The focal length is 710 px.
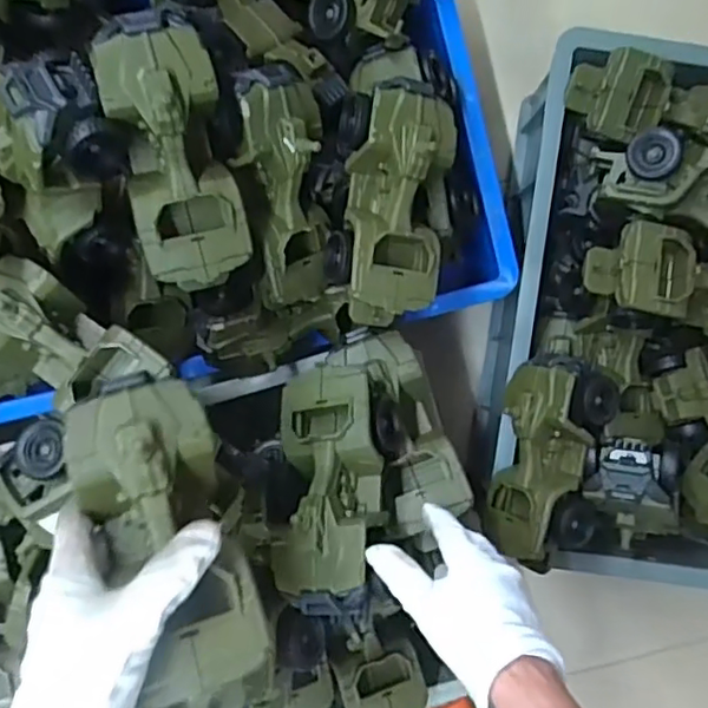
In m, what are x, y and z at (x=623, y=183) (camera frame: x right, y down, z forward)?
(0.235, -0.149, 0.618)

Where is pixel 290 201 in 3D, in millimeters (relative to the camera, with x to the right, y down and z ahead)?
(-51, -124, 577)

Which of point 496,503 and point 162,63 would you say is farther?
point 496,503

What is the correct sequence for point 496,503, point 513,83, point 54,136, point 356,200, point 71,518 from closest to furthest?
point 71,518 → point 54,136 → point 356,200 → point 496,503 → point 513,83

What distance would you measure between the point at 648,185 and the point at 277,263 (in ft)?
1.091

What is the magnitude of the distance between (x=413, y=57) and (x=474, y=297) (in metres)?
0.234

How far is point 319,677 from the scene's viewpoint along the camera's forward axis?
64.7cm

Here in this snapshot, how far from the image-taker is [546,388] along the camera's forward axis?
0.625 metres

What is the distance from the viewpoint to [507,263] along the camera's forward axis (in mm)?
709

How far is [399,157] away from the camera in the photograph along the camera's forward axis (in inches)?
21.90

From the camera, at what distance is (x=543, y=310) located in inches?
28.99

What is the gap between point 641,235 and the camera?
1.975 feet

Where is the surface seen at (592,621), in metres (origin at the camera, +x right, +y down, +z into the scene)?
(0.289, 0.324, 0.857)

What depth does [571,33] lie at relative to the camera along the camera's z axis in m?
0.679

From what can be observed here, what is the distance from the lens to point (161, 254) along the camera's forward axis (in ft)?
1.693

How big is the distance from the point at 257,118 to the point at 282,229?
0.295 feet

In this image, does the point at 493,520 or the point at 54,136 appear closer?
the point at 54,136

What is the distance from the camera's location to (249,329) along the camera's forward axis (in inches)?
24.73

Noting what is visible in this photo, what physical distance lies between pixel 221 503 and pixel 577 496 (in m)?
0.321

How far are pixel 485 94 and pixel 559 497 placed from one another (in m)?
0.495

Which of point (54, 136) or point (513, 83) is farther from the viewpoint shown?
point (513, 83)

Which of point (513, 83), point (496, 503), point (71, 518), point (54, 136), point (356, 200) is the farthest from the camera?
point (513, 83)

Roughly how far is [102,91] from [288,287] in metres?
0.202
